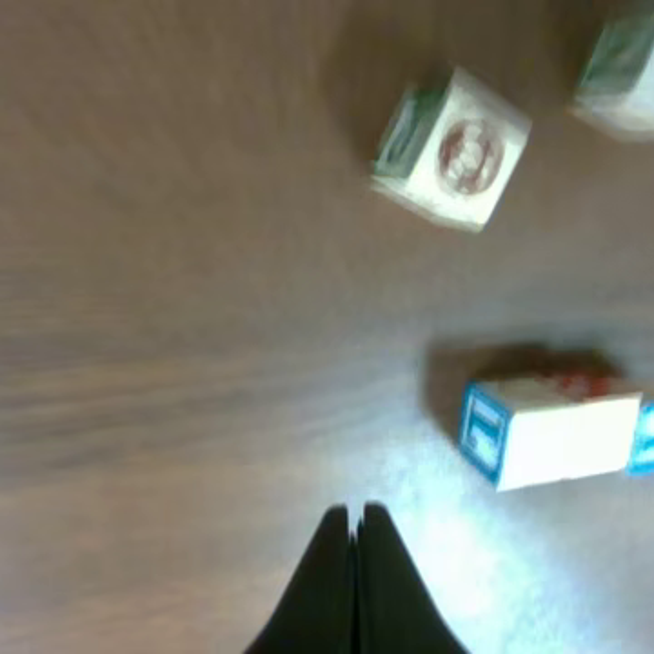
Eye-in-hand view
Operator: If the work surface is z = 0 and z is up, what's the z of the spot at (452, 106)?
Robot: about 3.1 cm
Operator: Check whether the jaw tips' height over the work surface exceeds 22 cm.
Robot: no
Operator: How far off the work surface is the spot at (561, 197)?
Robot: about 0.0 cm
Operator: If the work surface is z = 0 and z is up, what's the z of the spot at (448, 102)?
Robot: about 3.1 cm
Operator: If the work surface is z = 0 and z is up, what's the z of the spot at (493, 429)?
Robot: about 2.0 cm
